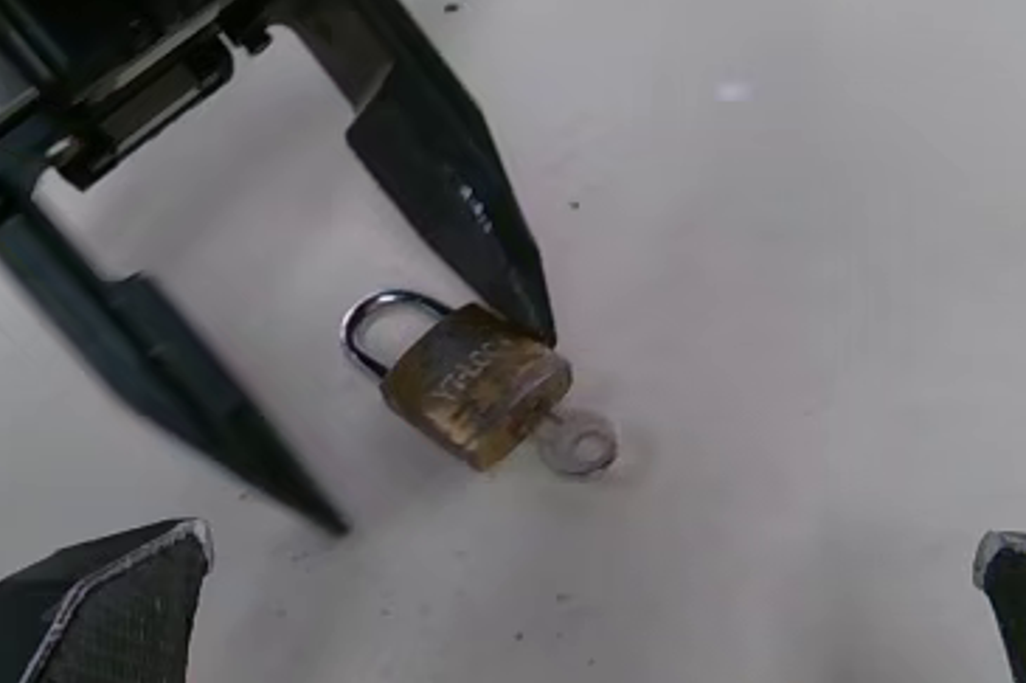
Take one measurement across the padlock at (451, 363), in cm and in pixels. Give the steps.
Actual span ≈ 2.2 cm
Edge pixels: (409, 423), (487, 313)
Span in pixels = √((487 − 409)² + (423 − 313)²) = 135 px
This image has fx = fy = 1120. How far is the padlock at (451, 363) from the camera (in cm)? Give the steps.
Depth = focal length × actual span ÷ span in pixels = 1120 × 2.2 ÷ 135 = 18.3 cm
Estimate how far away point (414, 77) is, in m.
0.168
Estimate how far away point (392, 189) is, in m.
0.186
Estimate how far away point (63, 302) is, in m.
0.151
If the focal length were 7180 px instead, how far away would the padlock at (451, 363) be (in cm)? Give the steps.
Depth = focal length × actual span ÷ span in pixels = 7180 × 2.2 ÷ 135 = 117.0 cm
